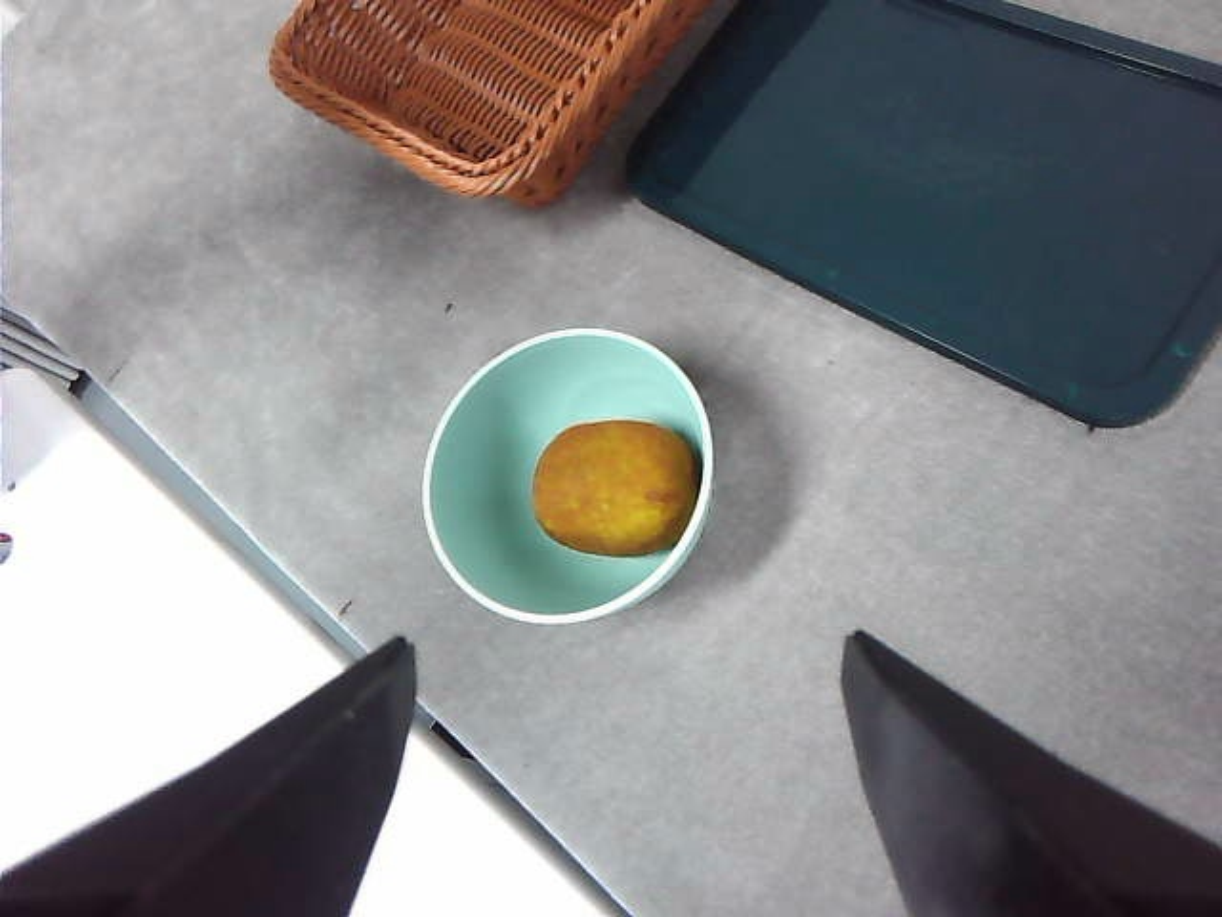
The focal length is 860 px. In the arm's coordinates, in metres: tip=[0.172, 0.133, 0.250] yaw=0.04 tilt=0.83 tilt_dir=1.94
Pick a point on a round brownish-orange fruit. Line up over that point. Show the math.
Round brownish-orange fruit: at (617, 482)
Where the gripper would land: (823, 767)
Gap right in the picture ~ -0.065 m
Gap up in the picture ~ 0.102 m
Picture right, in the arm's axes = (cos(yaw), sin(yaw)) = (cos(0.04), sin(0.04)) = (0.999, 0.040)
Picture up, in the arm's axes = (-sin(yaw), cos(yaw)) = (-0.040, 0.999)
Move = gap right * picture right + gap up * picture up = -0.065 * (0.999, 0.040) + 0.102 * (-0.040, 0.999) = (-0.069, 0.099) m
Target = tip + move = (0.172, 0.133) + (-0.069, 0.099) = (0.103, 0.232) m
Distance to move = sqrt((-0.069)**2 + 0.099**2) = 0.121 m
Already lined up (within 0.02 m)? 0.121 >= 0.02, so no
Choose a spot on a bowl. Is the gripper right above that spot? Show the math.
Bowl: at (569, 377)
Where the gripper would land: (823, 767)
Gap right in the picture ~ -0.092 m
Gap up in the picture ~ 0.159 m
Picture right, in the arm's axes = (cos(yaw), sin(yaw)) = (cos(0.04), sin(0.04)) = (0.999, 0.040)
Picture up, in the arm's axes = (-sin(yaw), cos(yaw)) = (-0.040, 0.999)
Move = gap right * picture right + gap up * picture up = -0.092 * (0.999, 0.040) + 0.159 * (-0.040, 0.999) = (-0.098, 0.155) m
Target = tip + move = (0.172, 0.133) + (-0.098, 0.155) = (0.074, 0.288) m
Distance to move = sqrt((-0.098)**2 + 0.155**2) = 0.183 m
Lined up (within 0.02 m)? 0.183 >= 0.02, so no
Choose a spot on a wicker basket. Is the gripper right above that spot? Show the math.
Wicker basket: at (489, 96)
Where the gripper would land: (823, 767)
Gap right in the picture ~ -0.147 m
Gap up in the picture ~ 0.341 m
Picture right, in the arm's axes = (cos(yaw), sin(yaw)) = (cos(0.04), sin(0.04)) = (0.999, 0.040)
Picture up, in the arm's axes = (-sin(yaw), cos(yaw)) = (-0.040, 0.999)
Move = gap right * picture right + gap up * picture up = -0.147 * (0.999, 0.040) + 0.341 * (-0.040, 0.999) = (-0.160, 0.335) m
Target = tip + move = (0.172, 0.133) + (-0.160, 0.335) = (0.012, 0.468) m
Distance to move = sqrt((-0.160)**2 + 0.335**2) = 0.371 m
Lined up (within 0.02 m)? 0.371 >= 0.02, so no
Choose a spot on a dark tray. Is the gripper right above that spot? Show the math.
Dark tray: at (990, 172)
Where the gripper would land: (823, 767)
Gap right in the picture ~ 0.091 m
Gap up in the picture ~ 0.242 m
Picture right, in the arm's axes = (cos(yaw), sin(yaw)) = (cos(0.04), sin(0.04)) = (0.999, 0.040)
Picture up, in the arm's axes = (-sin(yaw), cos(yaw)) = (-0.040, 0.999)
Move = gap right * picture right + gap up * picture up = 0.091 * (0.999, 0.040) + 0.242 * (-0.040, 0.999) = (0.081, 0.245) m
Target = tip + move = (0.172, 0.133) + (0.081, 0.245) = (0.253, 0.378) m
Distance to move = sqrt(0.081**2 + 0.245**2) = 0.258 m
Lined up (within 0.02 m)? 0.258 >= 0.02, so no
